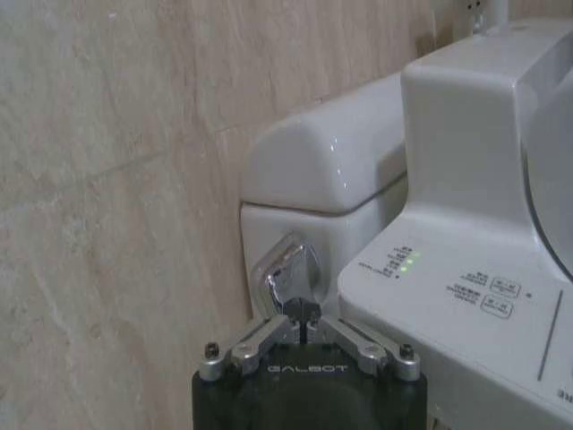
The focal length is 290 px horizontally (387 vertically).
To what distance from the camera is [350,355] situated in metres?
0.125

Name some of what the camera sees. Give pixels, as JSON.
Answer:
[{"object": "chrome flush lever", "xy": [288, 271]}]
